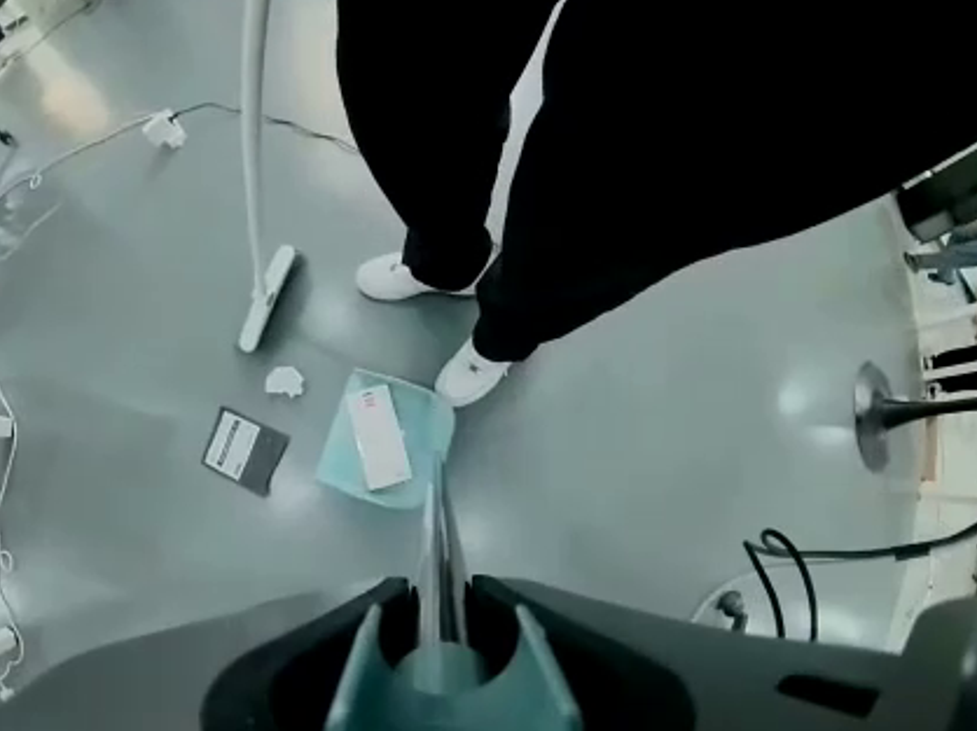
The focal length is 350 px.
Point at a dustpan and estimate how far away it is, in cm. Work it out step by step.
Position in the image: (335, 470)
Edge pixels: (333, 421), (441, 462)
Apparent span = √((441 - 333)² + (462 - 421)²) = 116 px
Actual span ≈ 23.9 cm
Distance = focal length × actual span / apparent span = 350 × 23.9 / 116 = 72.1 cm
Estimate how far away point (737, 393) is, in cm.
80.9
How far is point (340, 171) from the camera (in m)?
0.792
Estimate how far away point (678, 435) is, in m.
0.780
